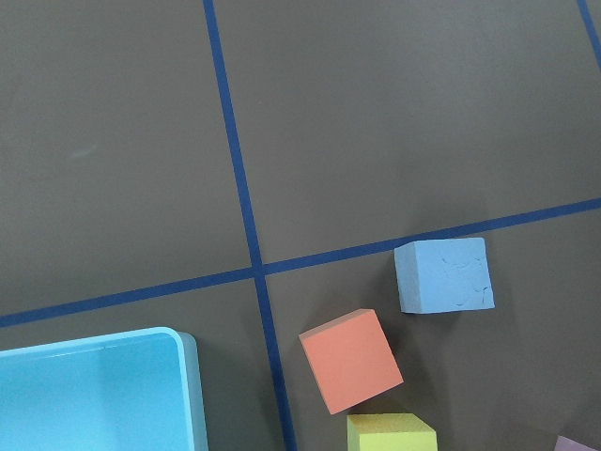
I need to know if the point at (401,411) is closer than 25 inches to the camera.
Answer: yes
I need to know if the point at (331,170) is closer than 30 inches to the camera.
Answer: yes
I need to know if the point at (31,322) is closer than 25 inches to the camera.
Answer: yes
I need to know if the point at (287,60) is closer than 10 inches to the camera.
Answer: no
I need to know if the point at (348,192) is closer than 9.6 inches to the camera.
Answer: no
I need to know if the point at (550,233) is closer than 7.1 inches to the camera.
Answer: no
